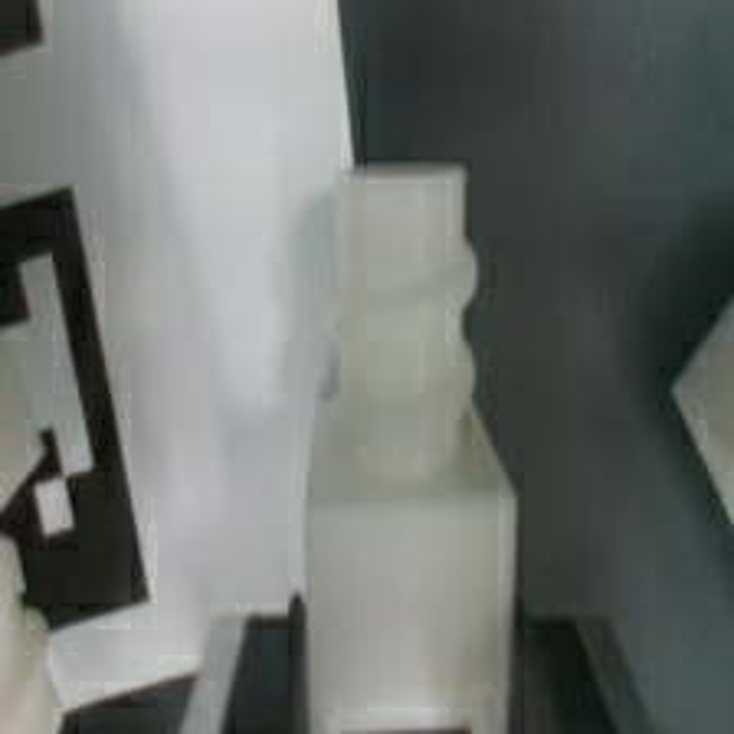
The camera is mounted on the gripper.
Euclidean distance point (575, 54) to the leg at (411, 394)	2.1 inches
the leg at (411, 394) observed depth	2.6 inches
nearest to cam (point (476, 555)|point (575, 54))	point (476, 555)
point (693, 129) minus point (348, 411) depth	1.1 inches
proximity winner point (339, 473) vs point (31, 283)	point (339, 473)
